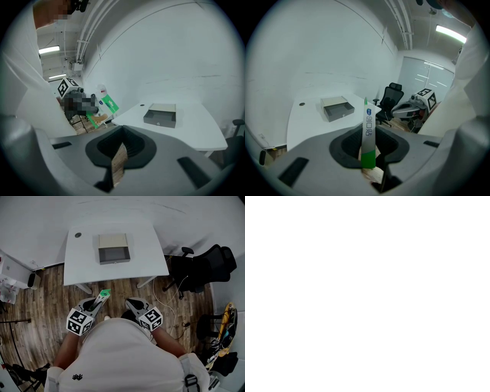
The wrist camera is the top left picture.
(1) Can you see whether pixel (141, 127) or pixel (155, 101) is farther from the camera? Format: JSON
Solution: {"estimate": "pixel (155, 101)"}
(2) the depth at the container at (161, 115) (millimetres)? Format: JSON
Solution: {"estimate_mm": 416}
(3) Depth of pixel (122, 50) from the viewer (millimetres)? Format: JSON
Solution: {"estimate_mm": 850}
(4) How far into the scene is pixel (89, 102), counting from the camera (millimetres)? Format: JSON
Solution: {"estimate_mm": 199}
(5) From the camera's viewpoint, is pixel (76, 76) closer in than pixel (163, 127)? Format: JSON
Solution: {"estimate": false}
(6) please estimate depth for pixel (116, 97)
[millimetres] Format: JSON
Solution: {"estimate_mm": 1322}
(7) Kindly provide the distance between the container at (161, 115) and pixel (141, 127). [millimetres] Format: JSON
Solution: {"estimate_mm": 202}
(8) what's the real distance pixel (155, 101) to pixel (89, 102)
[millimetres] Format: JSON
Solution: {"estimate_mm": 776}
